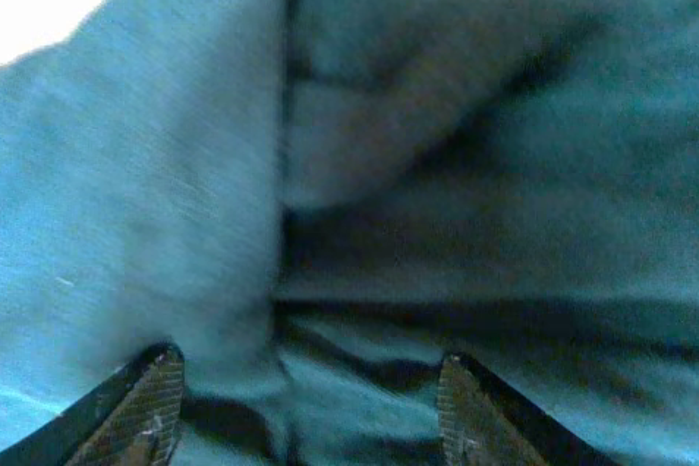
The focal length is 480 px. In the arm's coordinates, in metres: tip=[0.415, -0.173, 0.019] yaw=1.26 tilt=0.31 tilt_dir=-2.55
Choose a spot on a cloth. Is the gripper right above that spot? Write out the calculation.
Cloth: at (362, 158)
Going straight down, the gripper lands at: (329, 325)
Error right in the picture ~ 0.006 m
Error up in the picture ~ 0.040 m
Picture right, in the arm's axes = (cos(yaw), sin(yaw)) = (cos(1.26), sin(1.26)) = (0.306, 0.952)
Picture up, in the arm's axes = (-sin(yaw), cos(yaw)) = (-0.952, 0.306)
Move = error right * picture right + error up * picture up = 0.006 * (0.306, 0.952) + 0.040 * (-0.952, 0.306) = (-0.036, 0.018) m
Target = tip + move = (0.415, -0.173) + (-0.036, 0.018) = (0.379, -0.155) m
Length of the move = sqrt((-0.036)**2 + 0.018**2) = 0.040 m
Lined up (within 0.02 m)? 0.040 >= 0.02, so no
